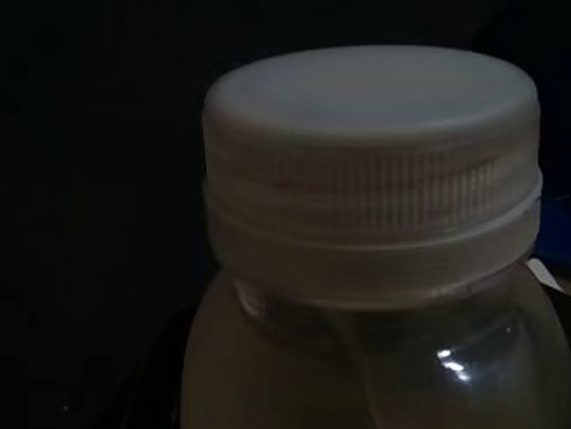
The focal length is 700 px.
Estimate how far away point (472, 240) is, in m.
0.064
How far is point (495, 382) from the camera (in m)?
0.067
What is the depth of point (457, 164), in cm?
6.2
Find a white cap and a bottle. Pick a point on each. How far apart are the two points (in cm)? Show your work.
White cap: at (372, 183), depth ≈ 6.0 cm
Bottle: at (349, 334), depth ≈ 6.2 cm
Gap in the image plane ≈ 1.4 cm
Depth gap = 6.2 − 6.0 = 0.2 cm
Total distance = √(gap in the image plane² + depth gap²) = √(1.4² + 0.2²) = 1.4 cm
